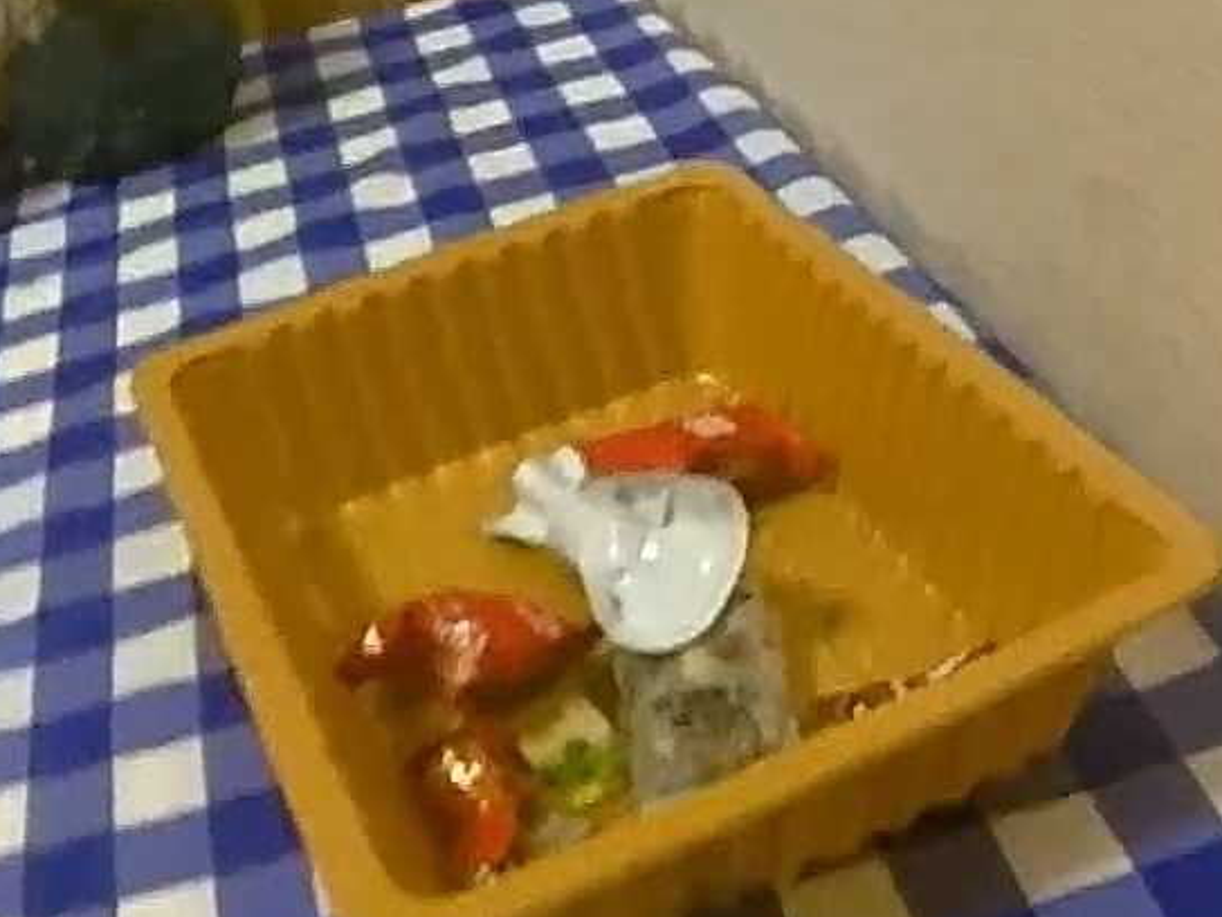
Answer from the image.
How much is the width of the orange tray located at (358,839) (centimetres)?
21.5 centimetres
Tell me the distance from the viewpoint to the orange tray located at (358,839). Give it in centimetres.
34.9 centimetres
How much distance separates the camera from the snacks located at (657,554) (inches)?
17.9 inches
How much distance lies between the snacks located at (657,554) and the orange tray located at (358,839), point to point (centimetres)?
13.9 centimetres
